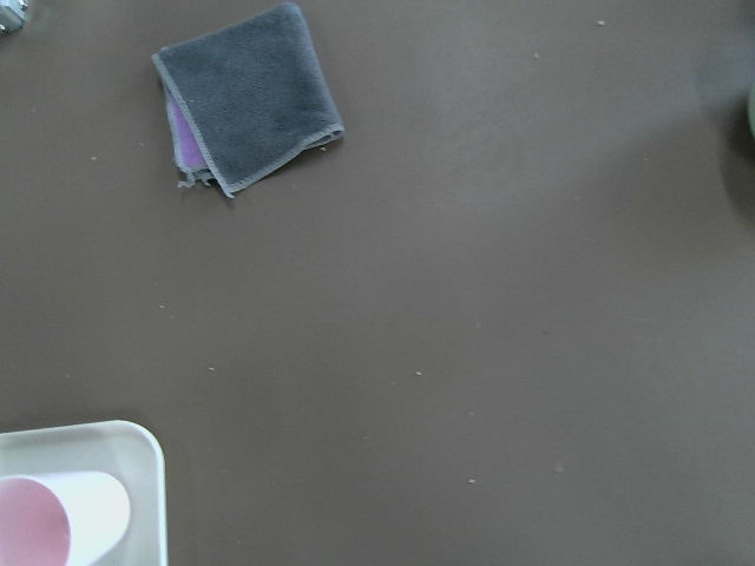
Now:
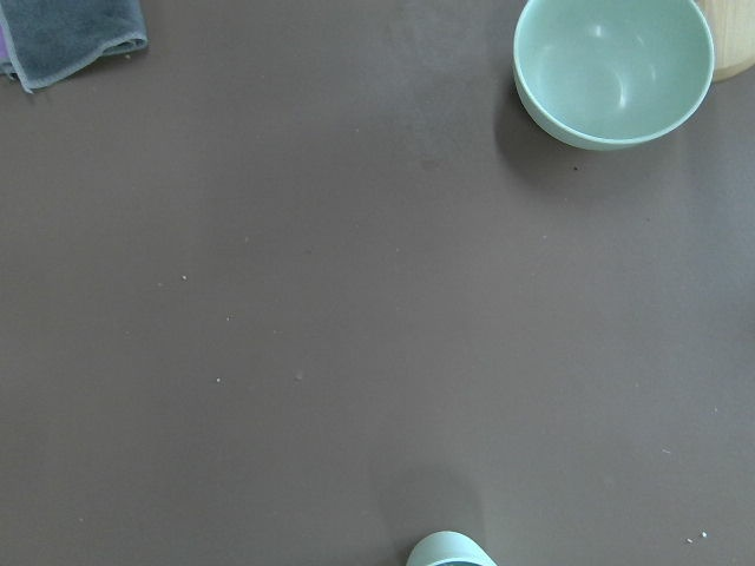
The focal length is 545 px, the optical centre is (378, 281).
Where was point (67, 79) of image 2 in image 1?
[265, 178]
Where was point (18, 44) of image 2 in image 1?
[212, 149]
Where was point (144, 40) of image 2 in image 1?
[342, 130]
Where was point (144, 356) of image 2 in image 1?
[389, 461]
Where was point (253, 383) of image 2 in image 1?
[510, 481]
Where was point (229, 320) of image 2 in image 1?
[473, 413]
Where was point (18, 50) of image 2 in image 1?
[213, 155]
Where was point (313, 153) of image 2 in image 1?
[533, 228]
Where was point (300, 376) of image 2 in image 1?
[560, 468]
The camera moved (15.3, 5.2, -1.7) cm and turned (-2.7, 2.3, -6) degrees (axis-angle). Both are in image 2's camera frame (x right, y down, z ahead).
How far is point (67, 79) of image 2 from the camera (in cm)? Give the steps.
Match in image 1: (265, 178)
Lens distortion: small
Without the rotation = (265, 178) rotated by (2.7, -2.3, 6) degrees = (254, 137)
Parallax in x = 254 - 67 = 187 px
Pixels from centre = 254 - 378 = -124 px
Depth = (focal length * move right - pixels from centre * move ahead) / parallax = (545 * 15.3 - (-124) * (-1.7)) / 187 = (8338.5 - 210.8) / 187 = 8127.7 / 187 = 43.5 cm
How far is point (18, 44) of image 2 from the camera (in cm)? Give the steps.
Match in image 1: (212, 149)
Lens distortion: small
Without the rotation = (212, 149) rotated by (2.7, -2.3, 6) degrees = (202, 101)
Parallax in x = 202 - 18 = 184 px
Pixels from centre = 202 - 378 = -176 px
Depth = (focal length * move right - pixels from centre * move ahead) / parallax = (545 * 15.3 - (-176) * (-1.7)) / 184 = (8338.5 - 299.2) / 184 = 8039.3 / 184 = 43.7 cm
